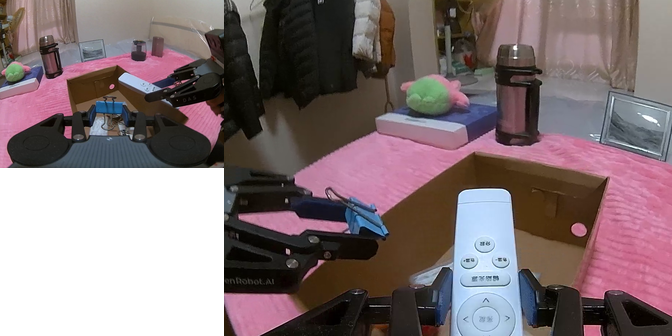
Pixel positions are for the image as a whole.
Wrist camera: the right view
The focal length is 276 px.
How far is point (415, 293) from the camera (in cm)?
9.7
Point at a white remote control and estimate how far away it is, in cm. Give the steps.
Position in the image: (484, 267)
Edge pixels: (452, 269), (518, 269)
Span in the image = 518 - 452 = 66 px
Physical span ≈ 3.5 cm
Distance from the camera = focal length * physical span / span in the image = 276 * 3.5 / 66 = 14.6 cm
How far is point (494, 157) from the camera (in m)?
0.402
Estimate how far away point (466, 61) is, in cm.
209.7
